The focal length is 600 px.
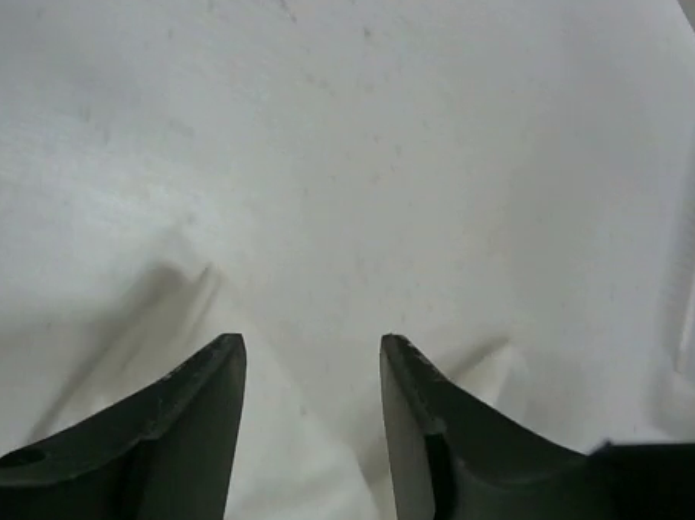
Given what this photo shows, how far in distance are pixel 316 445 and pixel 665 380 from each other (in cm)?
43.3

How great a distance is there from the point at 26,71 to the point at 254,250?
3.70 inches

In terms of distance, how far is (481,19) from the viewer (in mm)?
307

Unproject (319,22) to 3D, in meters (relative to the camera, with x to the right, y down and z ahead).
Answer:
(-0.011, -0.092, 0.234)

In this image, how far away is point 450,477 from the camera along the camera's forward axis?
2.90 inches

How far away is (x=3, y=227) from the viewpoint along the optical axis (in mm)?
163

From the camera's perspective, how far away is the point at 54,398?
0.18m

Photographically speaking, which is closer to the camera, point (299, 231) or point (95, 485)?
point (95, 485)

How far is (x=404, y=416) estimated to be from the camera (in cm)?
11.3

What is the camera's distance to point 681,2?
50.0 cm

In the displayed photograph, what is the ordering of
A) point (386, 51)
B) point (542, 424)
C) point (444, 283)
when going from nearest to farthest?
point (386, 51), point (444, 283), point (542, 424)

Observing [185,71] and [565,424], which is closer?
[185,71]

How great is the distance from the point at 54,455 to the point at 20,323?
0.361 ft

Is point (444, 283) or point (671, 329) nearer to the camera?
point (444, 283)

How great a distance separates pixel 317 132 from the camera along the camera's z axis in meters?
0.24

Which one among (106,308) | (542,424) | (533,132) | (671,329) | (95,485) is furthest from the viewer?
(671,329)

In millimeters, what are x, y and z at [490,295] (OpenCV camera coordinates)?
(80, 20, 336)

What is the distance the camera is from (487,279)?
0.33 m

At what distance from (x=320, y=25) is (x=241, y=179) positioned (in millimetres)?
71

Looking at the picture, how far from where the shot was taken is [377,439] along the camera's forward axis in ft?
0.92

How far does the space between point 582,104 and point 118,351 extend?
32.9 cm

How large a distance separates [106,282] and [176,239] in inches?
1.09

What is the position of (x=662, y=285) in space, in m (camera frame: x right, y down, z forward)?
(0.273, 0.022, 0.523)
